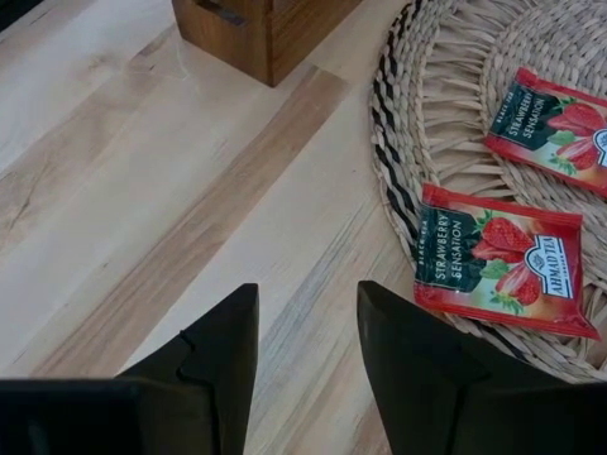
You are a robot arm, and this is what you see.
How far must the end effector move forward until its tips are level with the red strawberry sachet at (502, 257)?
The red strawberry sachet at (502, 257): 7.2 cm.
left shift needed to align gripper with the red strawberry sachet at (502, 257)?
nope
